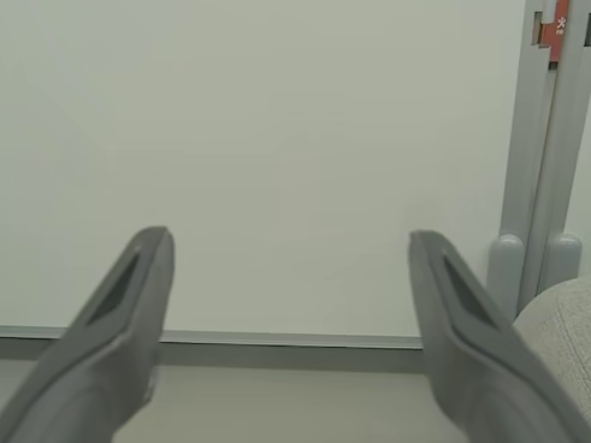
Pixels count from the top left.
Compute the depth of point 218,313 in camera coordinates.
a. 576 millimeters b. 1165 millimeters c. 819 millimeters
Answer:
c. 819 millimeters
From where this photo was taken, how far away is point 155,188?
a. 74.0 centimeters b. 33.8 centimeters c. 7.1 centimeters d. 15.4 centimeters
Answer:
a. 74.0 centimeters
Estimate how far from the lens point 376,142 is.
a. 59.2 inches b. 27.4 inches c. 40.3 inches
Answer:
b. 27.4 inches
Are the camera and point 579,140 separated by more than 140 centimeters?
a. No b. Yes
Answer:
a. No
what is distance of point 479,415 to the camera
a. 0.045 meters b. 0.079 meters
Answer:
b. 0.079 meters
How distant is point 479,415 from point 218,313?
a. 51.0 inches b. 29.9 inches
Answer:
b. 29.9 inches
